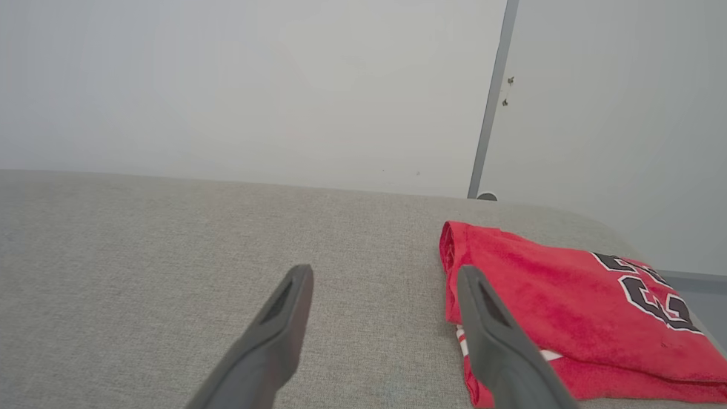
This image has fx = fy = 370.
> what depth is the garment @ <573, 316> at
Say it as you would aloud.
Twenty-six centimetres
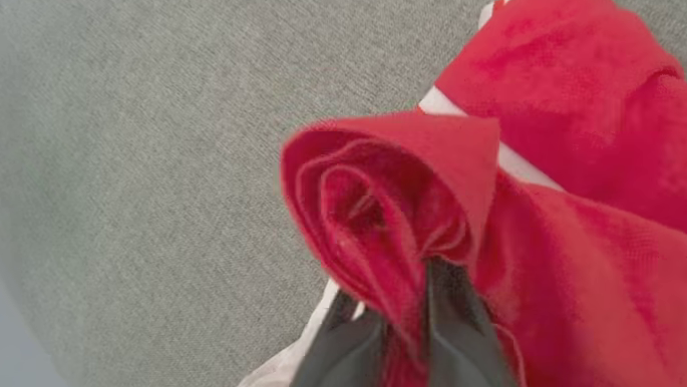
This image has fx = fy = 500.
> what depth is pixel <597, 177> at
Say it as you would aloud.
Thirteen centimetres
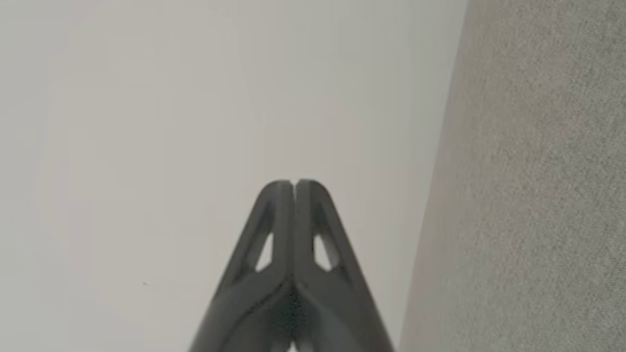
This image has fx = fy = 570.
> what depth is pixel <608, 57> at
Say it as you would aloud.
Twenty-one centimetres
